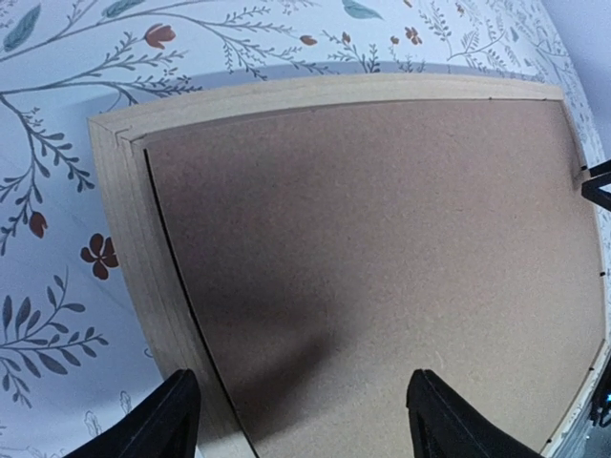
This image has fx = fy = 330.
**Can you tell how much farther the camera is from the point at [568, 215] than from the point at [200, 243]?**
12.9 cm

